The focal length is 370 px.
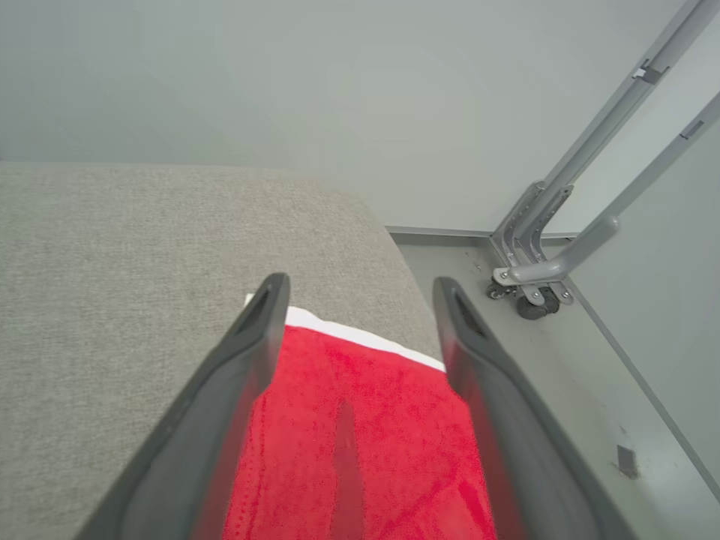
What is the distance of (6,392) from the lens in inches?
6.24

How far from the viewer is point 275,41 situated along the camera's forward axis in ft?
1.552

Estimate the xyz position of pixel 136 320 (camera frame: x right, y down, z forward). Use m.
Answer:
(-0.121, 0.027, 0.198)

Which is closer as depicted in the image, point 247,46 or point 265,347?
point 265,347

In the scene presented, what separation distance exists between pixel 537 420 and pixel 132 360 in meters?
0.189

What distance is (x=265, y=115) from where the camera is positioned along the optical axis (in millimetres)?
548

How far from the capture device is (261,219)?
0.919ft

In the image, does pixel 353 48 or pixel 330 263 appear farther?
pixel 353 48

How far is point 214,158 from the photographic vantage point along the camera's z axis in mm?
579

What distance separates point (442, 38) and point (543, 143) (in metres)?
0.349

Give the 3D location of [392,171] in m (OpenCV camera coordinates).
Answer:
(0.061, -0.188, 0.696)

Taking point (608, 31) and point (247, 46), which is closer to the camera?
point (247, 46)

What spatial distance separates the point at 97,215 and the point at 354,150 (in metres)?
0.464

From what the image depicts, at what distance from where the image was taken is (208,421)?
6.6 centimetres

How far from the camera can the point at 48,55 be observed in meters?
0.414

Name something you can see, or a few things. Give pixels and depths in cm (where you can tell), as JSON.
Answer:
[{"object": "wall", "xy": [262, 90], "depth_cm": 51.7}, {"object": "floor", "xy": [562, 388]}]

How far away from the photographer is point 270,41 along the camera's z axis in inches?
18.57

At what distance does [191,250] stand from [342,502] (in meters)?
0.173
